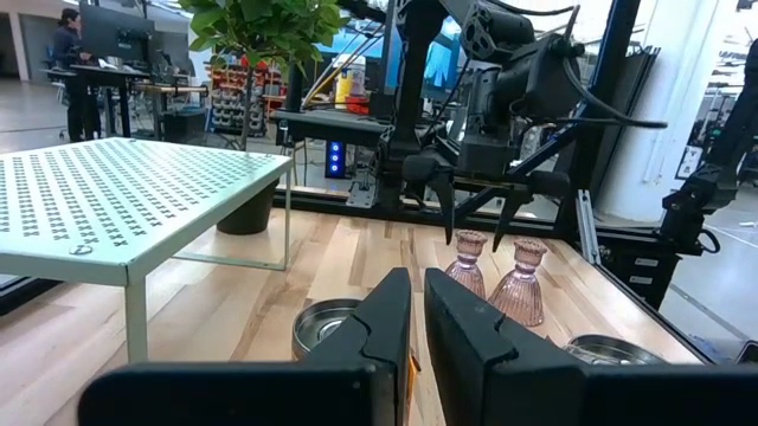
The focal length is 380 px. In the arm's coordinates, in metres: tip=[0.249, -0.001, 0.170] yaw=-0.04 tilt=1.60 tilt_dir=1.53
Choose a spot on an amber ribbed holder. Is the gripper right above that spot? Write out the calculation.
Amber ribbed holder: pixel (516, 296)
Spot straight below the gripper: below the picture
Offset right in the picture ≈ 0.161 m
Offset up in the picture ≈ 0.288 m
Picture right, in the arm's axes = (cos(yaw), sin(yaw)) = (cos(-0.04), sin(-0.04)) = (0.999, -0.040)
Picture up, in the arm's axes = (-sin(yaw), cos(yaw)) = (0.040, 0.999)
Move = offset right * picture right + offset up * picture up = 0.161 * (0.999, -0.040) + 0.288 * (0.040, 0.999) = (0.172, 0.281) m
Target = tip + move = (0.249, -0.001) + (0.172, 0.281) = (0.421, 0.280) m
Distance to move = sqrt(0.172^2 + 0.281^2) = 0.329 m
Lined up (within 0.02 m)? 0.329 >= 0.02, so no
